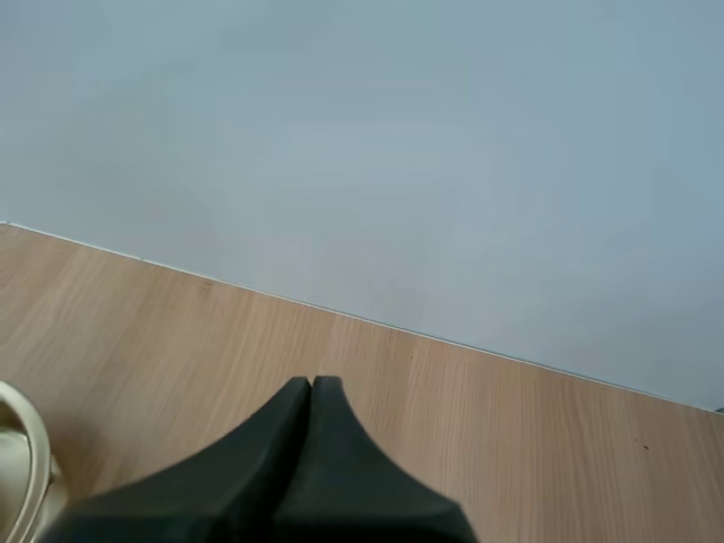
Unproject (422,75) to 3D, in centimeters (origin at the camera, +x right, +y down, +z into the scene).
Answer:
(3.0, -10.3, 22.4)

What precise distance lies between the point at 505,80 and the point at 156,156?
242 millimetres

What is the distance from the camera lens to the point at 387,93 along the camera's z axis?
0.24 meters

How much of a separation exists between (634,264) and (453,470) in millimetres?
221

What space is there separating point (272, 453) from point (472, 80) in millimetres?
208

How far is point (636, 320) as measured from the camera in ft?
1.16

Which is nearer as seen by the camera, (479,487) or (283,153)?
(283,153)

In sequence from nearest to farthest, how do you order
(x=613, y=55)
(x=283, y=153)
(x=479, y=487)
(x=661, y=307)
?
(x=613, y=55) < (x=283, y=153) < (x=661, y=307) < (x=479, y=487)

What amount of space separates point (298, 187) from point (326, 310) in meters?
0.16

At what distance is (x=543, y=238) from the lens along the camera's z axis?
30.2 centimetres

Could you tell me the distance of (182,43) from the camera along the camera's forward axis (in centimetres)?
23.7

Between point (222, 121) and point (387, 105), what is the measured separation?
108 millimetres

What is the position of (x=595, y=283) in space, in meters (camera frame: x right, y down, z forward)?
(0.173, 0.006, 0.327)

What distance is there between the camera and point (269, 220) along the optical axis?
0.35 metres

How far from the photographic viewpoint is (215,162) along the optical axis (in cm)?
30.8

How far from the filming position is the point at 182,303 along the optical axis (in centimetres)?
42.3

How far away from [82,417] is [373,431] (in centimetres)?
24.2

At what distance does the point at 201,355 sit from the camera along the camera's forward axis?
399 millimetres

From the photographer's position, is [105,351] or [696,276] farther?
[105,351]

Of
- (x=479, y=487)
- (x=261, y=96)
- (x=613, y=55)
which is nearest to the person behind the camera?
(x=613, y=55)

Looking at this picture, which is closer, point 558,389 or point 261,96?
point 261,96

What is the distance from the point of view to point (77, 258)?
1.419 ft

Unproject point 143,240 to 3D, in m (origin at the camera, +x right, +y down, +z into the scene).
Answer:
(-0.210, -0.034, 0.414)
